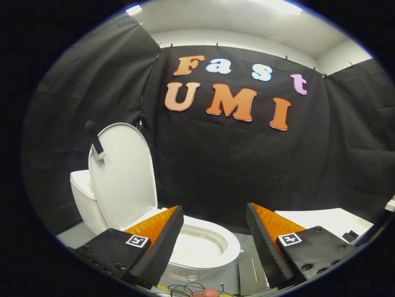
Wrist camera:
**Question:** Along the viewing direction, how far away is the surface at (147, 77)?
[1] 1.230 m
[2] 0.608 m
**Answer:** [1] 1.230 m

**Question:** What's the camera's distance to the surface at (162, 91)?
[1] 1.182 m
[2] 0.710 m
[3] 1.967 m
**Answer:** [1] 1.182 m

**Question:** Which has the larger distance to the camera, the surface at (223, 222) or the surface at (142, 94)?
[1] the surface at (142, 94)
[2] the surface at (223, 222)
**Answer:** [1] the surface at (142, 94)

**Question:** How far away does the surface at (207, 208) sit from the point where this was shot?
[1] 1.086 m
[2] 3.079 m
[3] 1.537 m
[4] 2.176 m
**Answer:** [1] 1.086 m

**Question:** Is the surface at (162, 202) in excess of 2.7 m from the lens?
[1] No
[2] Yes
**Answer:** [1] No

